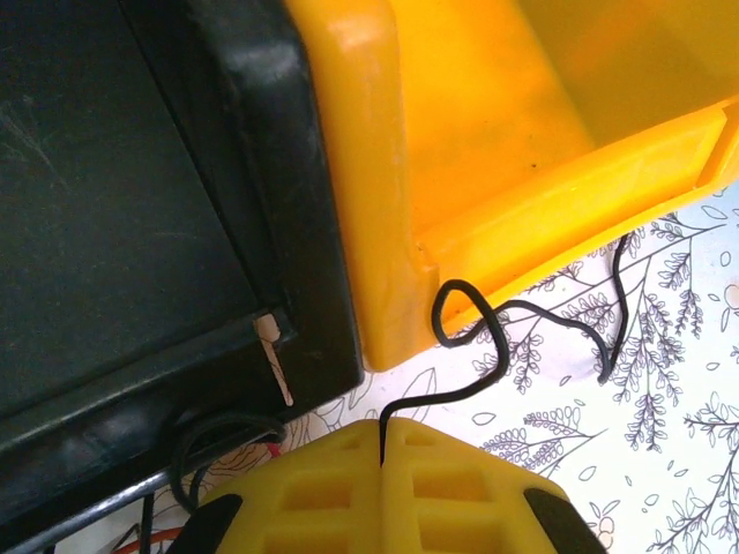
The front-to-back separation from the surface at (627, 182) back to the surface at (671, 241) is 5.8 cm.
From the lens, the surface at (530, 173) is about 14.0 cm away.
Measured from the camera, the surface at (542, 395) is 13.2 cm away.
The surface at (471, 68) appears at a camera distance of 14.3 cm.
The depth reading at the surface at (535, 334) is 13.5 cm.
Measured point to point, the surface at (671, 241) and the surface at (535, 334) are 6.6 cm apart.
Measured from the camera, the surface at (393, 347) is 8.6 cm away.
